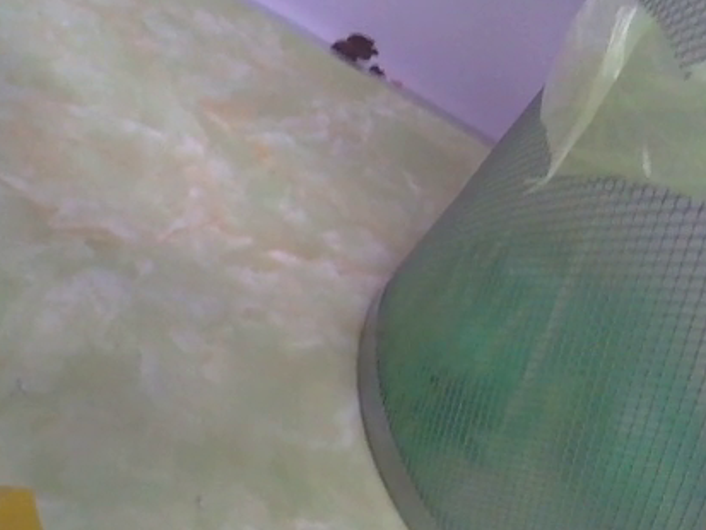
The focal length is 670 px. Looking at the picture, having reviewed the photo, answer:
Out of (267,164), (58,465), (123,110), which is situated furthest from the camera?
(267,164)

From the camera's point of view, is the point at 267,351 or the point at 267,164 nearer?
the point at 267,351

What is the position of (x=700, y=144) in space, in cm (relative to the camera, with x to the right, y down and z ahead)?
(7.8, -2.7, 14.9)

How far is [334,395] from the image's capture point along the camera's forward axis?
0.950ft

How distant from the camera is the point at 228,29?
0.407m

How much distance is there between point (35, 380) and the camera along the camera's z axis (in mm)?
232

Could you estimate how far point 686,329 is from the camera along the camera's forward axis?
169 mm

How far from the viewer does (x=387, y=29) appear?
47.3 centimetres

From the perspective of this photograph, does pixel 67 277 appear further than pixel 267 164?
No

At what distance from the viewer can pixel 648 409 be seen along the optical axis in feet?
0.601

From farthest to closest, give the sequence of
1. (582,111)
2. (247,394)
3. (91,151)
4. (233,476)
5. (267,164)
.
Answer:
(267,164) > (91,151) > (247,394) > (233,476) > (582,111)

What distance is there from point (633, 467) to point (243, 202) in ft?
0.696

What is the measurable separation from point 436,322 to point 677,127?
0.126 metres

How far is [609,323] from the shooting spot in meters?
0.186

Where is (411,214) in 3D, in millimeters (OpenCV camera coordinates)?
(34, -29, 391)

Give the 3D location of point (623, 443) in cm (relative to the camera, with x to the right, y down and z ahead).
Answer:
(7.9, 5.2, 19.3)

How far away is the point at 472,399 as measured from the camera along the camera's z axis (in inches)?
9.23

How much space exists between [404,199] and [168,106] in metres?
0.141

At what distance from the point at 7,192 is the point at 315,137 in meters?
0.172

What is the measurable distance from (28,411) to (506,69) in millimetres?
386

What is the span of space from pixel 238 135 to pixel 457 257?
0.158 m

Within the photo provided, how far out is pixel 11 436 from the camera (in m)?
0.218

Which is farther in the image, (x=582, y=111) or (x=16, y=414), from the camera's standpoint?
(x=16, y=414)
